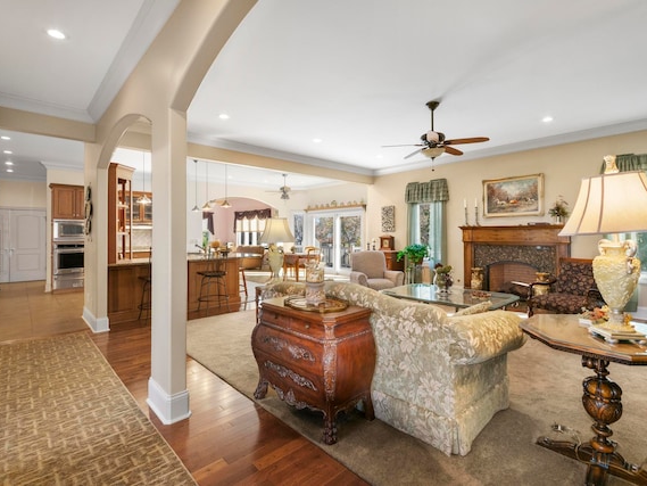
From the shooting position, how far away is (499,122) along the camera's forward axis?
194 inches

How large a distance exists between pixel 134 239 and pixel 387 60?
861 cm

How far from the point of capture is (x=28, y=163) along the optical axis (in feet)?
25.5

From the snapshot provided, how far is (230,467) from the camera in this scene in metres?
1.87

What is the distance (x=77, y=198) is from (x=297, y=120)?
243 inches

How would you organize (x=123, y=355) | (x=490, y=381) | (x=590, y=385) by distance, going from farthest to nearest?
(x=123, y=355) → (x=490, y=381) → (x=590, y=385)

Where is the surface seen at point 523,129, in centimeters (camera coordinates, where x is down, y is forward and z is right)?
(-181, 521, 320)

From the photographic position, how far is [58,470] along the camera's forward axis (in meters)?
1.87

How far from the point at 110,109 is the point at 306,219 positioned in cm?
791

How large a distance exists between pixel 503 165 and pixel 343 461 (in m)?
6.10

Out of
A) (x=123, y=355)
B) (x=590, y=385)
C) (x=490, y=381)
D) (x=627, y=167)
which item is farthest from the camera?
(x=627, y=167)

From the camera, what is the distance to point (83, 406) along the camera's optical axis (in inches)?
101

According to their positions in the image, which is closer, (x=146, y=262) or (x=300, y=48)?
(x=300, y=48)

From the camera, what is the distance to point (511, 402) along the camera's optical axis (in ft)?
8.16

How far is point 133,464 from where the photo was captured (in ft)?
6.23

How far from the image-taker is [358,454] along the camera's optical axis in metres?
1.92

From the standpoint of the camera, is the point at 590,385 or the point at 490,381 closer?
the point at 590,385

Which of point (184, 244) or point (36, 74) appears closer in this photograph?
point (184, 244)

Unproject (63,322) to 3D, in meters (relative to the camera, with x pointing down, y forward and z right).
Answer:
(1.15, 5.02, -3.75)

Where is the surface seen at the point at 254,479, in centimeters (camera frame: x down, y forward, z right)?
(123, 176, -36)

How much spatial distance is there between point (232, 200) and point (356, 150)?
826 cm

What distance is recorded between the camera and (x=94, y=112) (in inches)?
167

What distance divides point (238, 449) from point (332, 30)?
3162mm
